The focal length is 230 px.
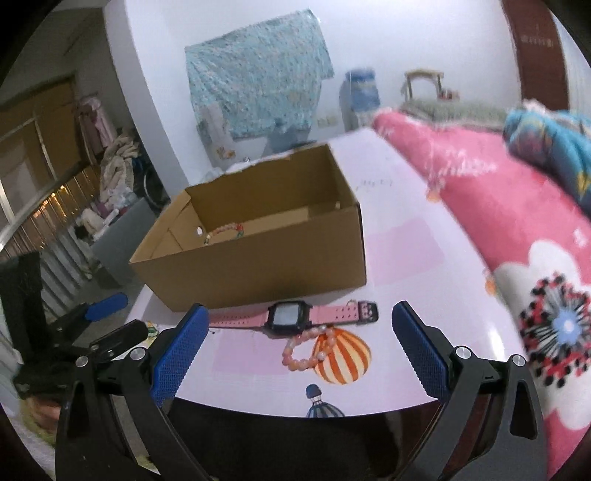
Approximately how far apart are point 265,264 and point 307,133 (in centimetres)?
193.6

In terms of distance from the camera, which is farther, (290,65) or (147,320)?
(290,65)

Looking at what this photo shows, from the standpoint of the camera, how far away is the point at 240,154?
2.014 metres

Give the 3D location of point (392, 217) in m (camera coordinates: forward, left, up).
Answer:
(0.312, -0.131, 0.037)

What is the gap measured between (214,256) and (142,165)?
2111mm

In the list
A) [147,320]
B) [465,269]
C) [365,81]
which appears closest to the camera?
[465,269]

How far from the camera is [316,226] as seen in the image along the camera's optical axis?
200 millimetres

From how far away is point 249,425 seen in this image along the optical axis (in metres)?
0.156

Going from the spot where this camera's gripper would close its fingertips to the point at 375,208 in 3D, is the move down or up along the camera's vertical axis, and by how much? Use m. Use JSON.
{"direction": "up", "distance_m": 0.090}

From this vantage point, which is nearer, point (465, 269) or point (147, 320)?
point (465, 269)

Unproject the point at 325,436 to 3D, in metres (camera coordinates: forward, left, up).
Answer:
(0.136, -0.020, -0.160)

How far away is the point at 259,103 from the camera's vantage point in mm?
1708

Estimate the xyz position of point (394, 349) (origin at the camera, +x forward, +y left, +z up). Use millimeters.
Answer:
(179, -85, -97)

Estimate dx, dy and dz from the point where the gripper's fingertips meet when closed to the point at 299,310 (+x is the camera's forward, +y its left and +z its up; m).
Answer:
(0.102, 0.003, -0.035)

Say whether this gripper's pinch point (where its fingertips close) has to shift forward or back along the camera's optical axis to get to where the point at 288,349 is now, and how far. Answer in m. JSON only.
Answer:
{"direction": "forward", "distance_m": 0.084}

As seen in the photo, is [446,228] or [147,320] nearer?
[446,228]

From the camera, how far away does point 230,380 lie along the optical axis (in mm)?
198

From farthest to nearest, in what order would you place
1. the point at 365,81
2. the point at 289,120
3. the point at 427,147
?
the point at 289,120
the point at 365,81
the point at 427,147

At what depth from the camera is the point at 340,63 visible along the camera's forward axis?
143.4 cm

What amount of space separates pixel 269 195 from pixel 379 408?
0.336 metres

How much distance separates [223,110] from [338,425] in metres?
2.228

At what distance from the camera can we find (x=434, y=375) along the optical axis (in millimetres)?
61

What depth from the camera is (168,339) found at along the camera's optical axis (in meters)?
0.072

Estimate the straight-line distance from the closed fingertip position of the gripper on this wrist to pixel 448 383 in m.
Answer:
0.091

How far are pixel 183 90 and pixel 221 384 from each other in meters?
2.240

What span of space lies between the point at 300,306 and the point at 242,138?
2.053 m

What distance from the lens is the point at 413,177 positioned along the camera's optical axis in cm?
37.6
